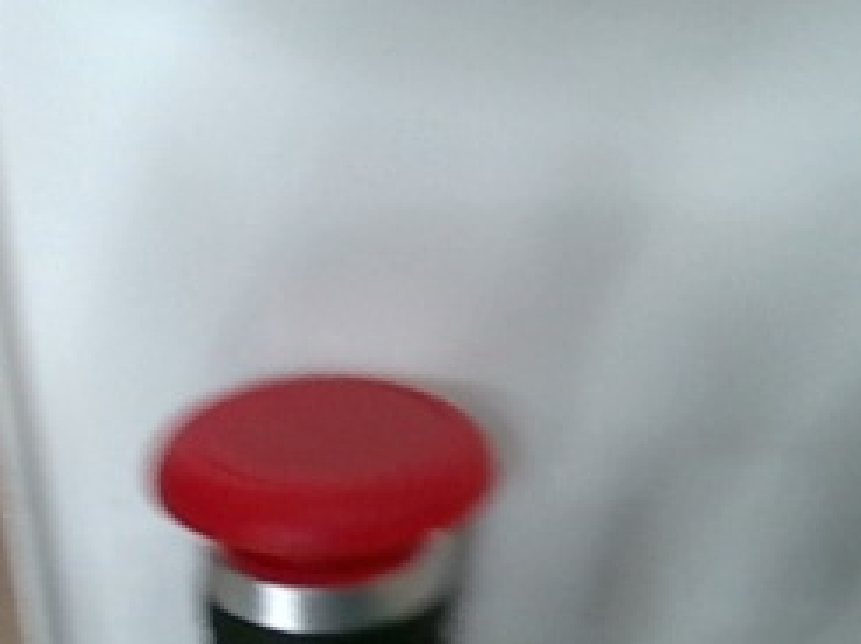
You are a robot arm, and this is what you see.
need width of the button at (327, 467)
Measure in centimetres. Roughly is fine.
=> My estimate is 4 cm.
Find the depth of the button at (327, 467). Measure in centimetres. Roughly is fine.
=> Close to 16 cm.
